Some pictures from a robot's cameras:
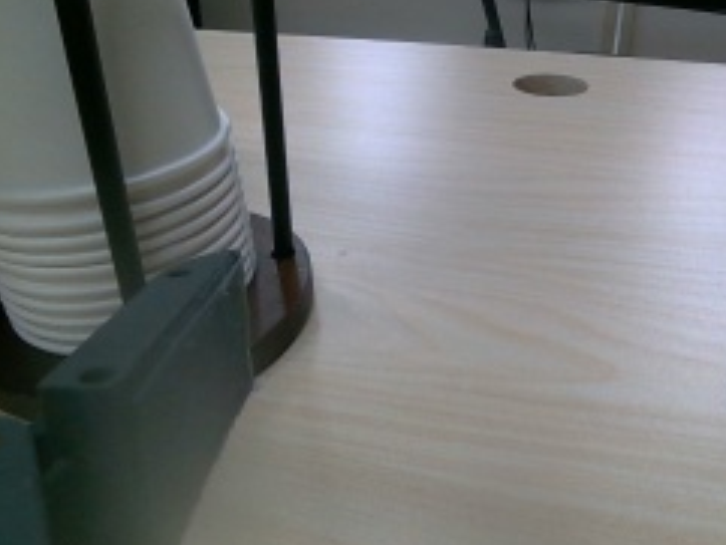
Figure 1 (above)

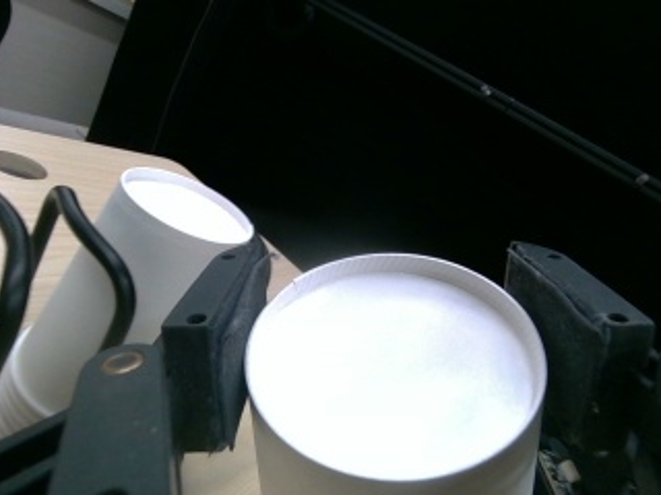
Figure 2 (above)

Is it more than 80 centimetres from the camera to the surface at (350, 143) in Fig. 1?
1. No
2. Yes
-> 1. No
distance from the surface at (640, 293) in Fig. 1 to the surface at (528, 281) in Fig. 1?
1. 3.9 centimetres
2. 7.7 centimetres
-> 1. 3.9 centimetres
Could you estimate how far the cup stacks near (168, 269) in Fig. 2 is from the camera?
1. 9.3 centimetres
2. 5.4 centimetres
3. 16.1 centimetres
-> 3. 16.1 centimetres
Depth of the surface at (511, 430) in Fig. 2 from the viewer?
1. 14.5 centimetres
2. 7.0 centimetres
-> 2. 7.0 centimetres
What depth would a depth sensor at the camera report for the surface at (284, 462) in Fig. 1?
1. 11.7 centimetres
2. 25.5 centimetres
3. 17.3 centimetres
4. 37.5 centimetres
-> 3. 17.3 centimetres
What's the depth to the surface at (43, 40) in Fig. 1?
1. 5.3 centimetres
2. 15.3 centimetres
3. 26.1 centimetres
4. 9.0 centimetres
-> 2. 15.3 centimetres
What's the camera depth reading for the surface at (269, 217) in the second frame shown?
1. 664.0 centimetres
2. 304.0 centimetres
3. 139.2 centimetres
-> 3. 139.2 centimetres
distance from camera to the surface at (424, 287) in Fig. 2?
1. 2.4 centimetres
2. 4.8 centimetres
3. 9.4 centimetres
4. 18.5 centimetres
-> 3. 9.4 centimetres
